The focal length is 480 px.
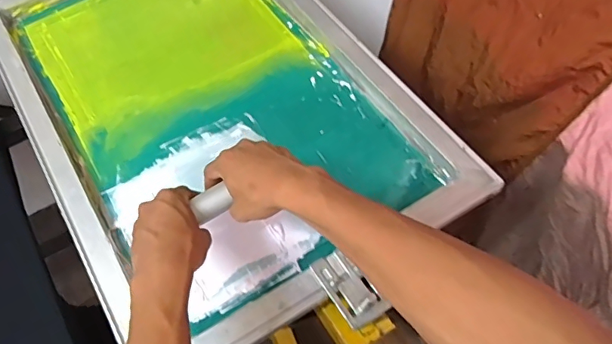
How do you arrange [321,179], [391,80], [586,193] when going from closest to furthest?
[321,179] → [391,80] → [586,193]

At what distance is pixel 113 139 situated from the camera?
62.7 cm

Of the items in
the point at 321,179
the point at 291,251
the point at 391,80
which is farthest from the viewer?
the point at 391,80

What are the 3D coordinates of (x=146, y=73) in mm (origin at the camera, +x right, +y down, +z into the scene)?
(-237, -146, 690)

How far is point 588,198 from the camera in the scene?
76.3cm

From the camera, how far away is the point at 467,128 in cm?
93.1

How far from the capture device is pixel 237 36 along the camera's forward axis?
73.5 centimetres

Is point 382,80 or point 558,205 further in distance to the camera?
point 558,205

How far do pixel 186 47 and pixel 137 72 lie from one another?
86 mm

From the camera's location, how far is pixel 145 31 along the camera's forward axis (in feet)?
2.413

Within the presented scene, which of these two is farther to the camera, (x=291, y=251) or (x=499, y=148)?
(x=499, y=148)

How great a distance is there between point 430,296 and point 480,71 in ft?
1.991

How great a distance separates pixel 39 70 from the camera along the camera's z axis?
676 millimetres

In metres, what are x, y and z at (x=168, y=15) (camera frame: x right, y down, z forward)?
(-0.224, -0.254, 0.758)

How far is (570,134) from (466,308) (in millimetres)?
529

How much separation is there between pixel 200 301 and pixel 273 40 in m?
0.404

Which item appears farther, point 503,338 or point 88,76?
point 88,76

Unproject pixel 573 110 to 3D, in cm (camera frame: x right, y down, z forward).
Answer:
(36.6, -8.6, 73.9)

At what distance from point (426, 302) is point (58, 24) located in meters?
0.691

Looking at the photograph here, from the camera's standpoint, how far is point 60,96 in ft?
2.151

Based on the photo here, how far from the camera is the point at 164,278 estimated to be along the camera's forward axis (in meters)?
0.373

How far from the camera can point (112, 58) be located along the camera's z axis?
2.298 ft

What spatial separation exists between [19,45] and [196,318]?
51.6 cm
